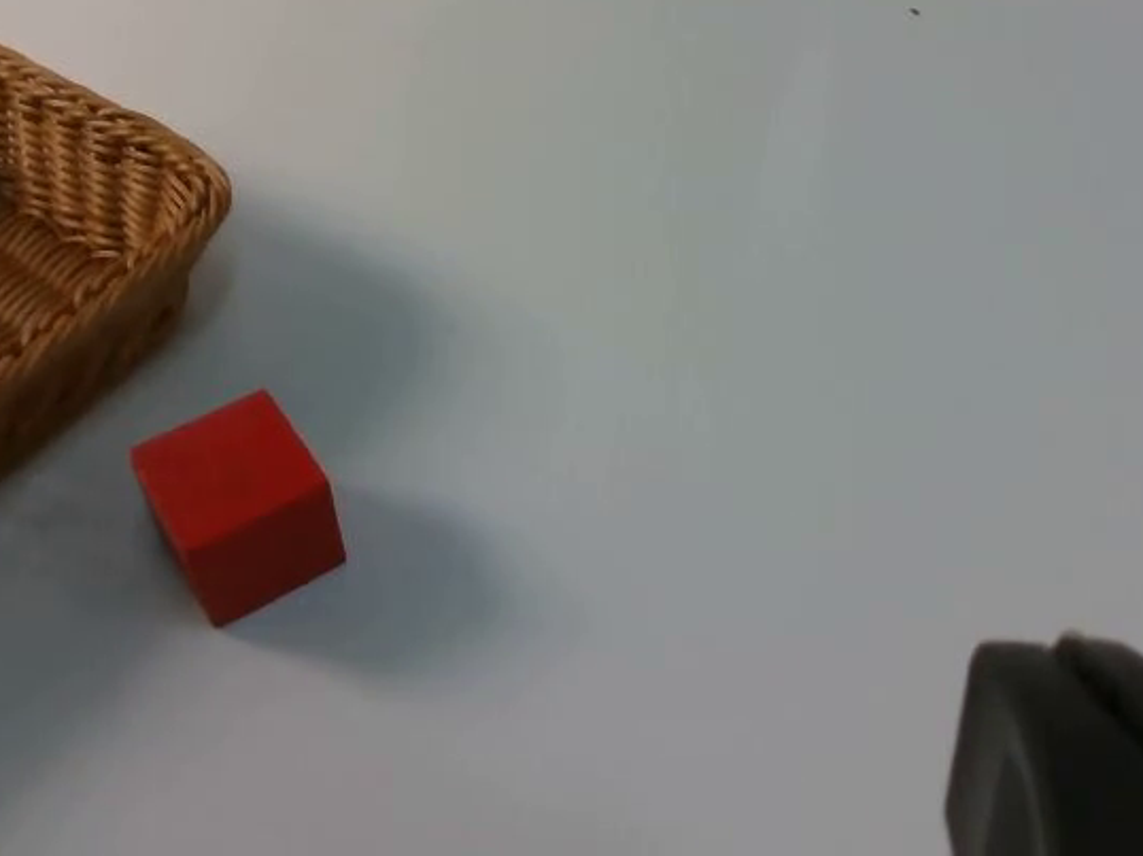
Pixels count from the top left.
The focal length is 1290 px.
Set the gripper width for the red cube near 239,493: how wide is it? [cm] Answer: 5 cm
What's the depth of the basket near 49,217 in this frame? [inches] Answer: 22 in
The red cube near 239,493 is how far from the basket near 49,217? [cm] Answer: 22 cm
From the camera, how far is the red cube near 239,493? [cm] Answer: 41 cm
